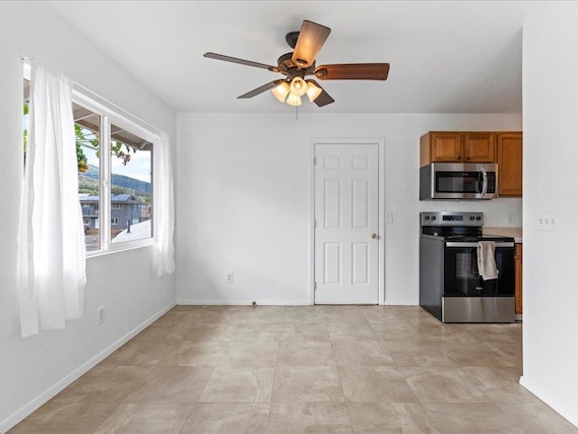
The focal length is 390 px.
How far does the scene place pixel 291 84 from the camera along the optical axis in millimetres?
2768

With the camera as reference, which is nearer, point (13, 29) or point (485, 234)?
point (13, 29)

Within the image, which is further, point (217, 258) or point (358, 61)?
point (217, 258)

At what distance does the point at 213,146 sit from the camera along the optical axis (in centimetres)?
490

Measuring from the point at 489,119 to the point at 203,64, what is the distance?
3540mm

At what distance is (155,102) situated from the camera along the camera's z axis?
4206 mm

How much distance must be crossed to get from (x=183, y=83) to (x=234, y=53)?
950 mm

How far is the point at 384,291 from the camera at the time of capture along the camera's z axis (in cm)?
480

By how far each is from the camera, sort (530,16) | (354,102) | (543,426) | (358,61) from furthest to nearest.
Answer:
(354,102), (358,61), (530,16), (543,426)

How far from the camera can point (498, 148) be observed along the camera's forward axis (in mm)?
4406

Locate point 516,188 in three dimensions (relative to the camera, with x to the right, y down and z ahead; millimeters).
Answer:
(2671, -334, 4446)

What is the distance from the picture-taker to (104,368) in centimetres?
289

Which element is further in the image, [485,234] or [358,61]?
[485,234]

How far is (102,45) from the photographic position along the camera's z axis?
9.64ft

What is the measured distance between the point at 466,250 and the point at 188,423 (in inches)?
126

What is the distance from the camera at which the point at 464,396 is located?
2.39 meters

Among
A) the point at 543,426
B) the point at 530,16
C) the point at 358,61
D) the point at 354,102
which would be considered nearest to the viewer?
the point at 543,426

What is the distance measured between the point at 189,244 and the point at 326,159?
204cm

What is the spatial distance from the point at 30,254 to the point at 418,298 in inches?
162

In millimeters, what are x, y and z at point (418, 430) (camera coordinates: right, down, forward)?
(682, 1127, 2017)

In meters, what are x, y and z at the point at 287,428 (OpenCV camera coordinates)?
(0.00, 1.12, 2.05)

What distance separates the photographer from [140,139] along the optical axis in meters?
4.02

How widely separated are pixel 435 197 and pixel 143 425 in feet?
11.9
